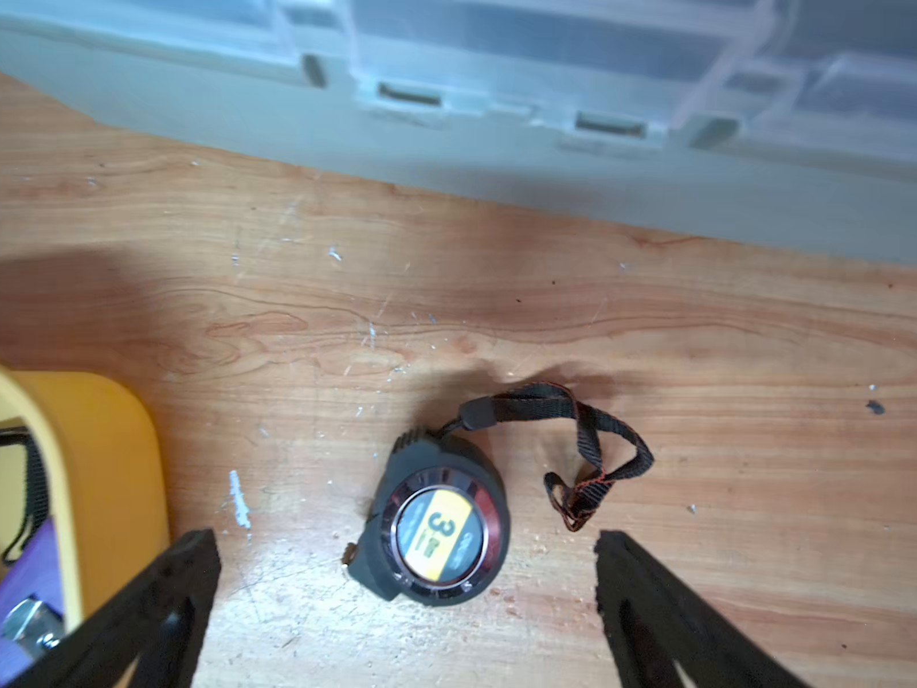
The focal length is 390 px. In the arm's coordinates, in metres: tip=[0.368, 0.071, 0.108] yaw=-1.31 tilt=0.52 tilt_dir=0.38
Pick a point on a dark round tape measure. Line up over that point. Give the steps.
Dark round tape measure: pixel (435, 524)
Where the gripper would land: (424, 481)
Error right in the image: about 0.005 m
Error up in the image: about -0.016 m
Image right, in the arm's axes = (cos(yaw), sin(yaw)) = (cos(-1.31), sin(-1.31)) = (0.258, -0.966)
Image up, in the arm's axes = (-sin(yaw), cos(yaw)) = (0.966, 0.258)
Move = error right * image right + error up * image up = 0.005 * (0.258, -0.966) + (-0.016) * (0.966, 0.258) = (-0.014, -0.009) m
New position = tip + move = (0.368, 0.071) + (-0.014, -0.009) = (0.354, 0.062) m
Length of the move = sqrt((-0.014)^2 + (-0.009)^2) = 0.017 m
Lined up to begin with (within 0.02 m)? 0.017 < 0.02, so yes
